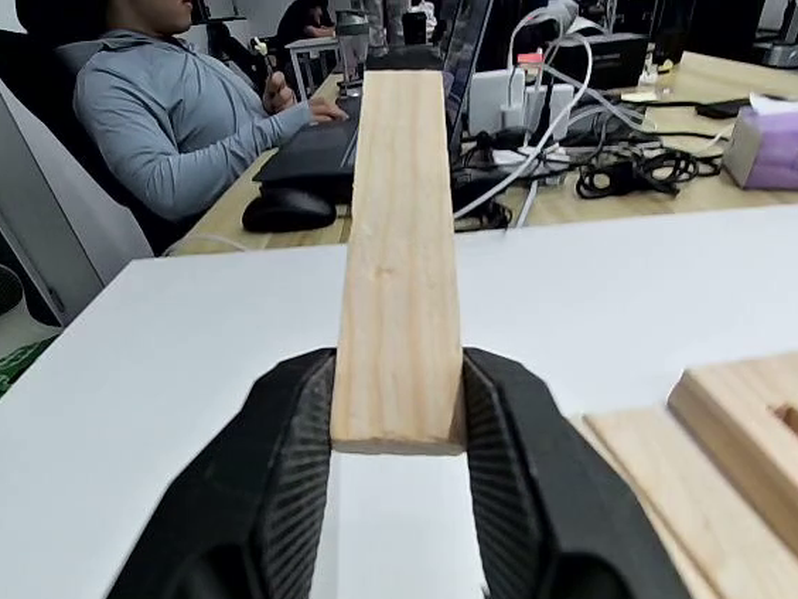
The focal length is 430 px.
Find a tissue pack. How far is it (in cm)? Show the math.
Location: (791, 146)
Edges: (790, 104), (790, 189)
Apparent size = 189 − 104 = 85 px
True size ≈ 9.2 cm
Distance = focal length × true size ÷ apparent size = 430 × 9.2 ÷ 85 = 46.5 cm
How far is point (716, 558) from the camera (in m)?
0.16
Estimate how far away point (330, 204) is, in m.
0.54
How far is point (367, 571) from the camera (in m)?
0.19
